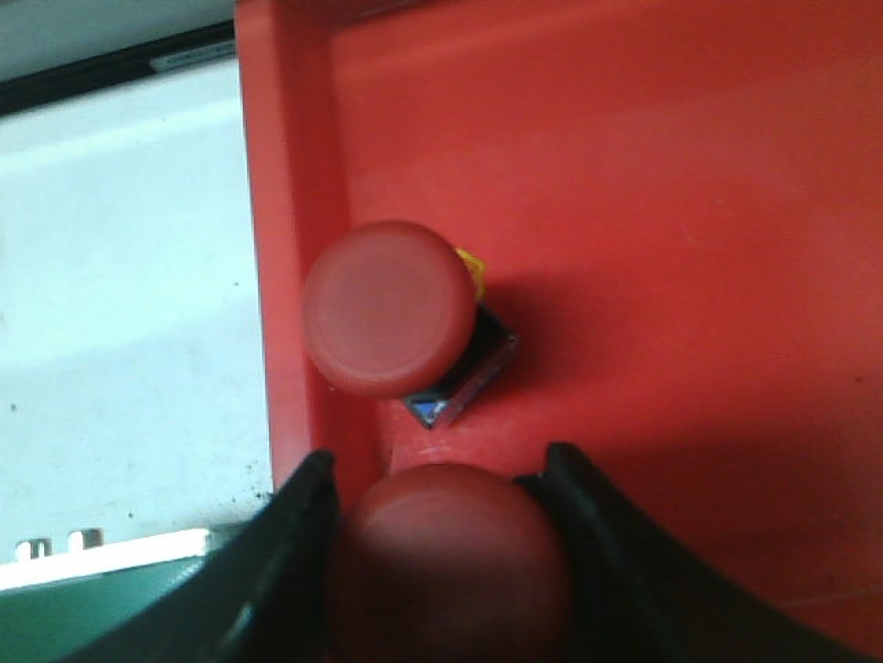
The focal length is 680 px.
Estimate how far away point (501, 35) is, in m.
0.246
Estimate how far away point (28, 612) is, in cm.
14.7
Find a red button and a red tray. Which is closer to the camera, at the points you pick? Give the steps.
Red button: at (391, 290), depth ≈ 14.5 cm
Red tray: at (657, 169), depth ≈ 22.3 cm
Depths: 14.5 < 22.3
Closer: red button
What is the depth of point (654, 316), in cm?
21.1
